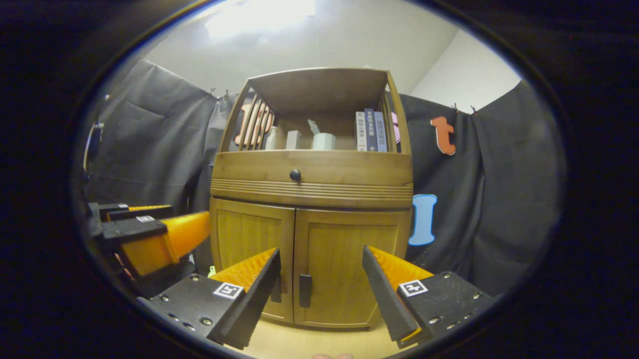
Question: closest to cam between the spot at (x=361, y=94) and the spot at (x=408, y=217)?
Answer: The spot at (x=408, y=217)

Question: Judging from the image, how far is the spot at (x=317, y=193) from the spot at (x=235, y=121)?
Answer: About 46.1 cm

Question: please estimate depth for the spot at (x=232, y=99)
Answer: About 90.5 cm

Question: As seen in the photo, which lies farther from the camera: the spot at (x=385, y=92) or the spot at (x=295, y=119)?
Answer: The spot at (x=295, y=119)

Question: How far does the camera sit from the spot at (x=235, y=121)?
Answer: About 50.2 cm

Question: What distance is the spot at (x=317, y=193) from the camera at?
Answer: About 33.3 cm

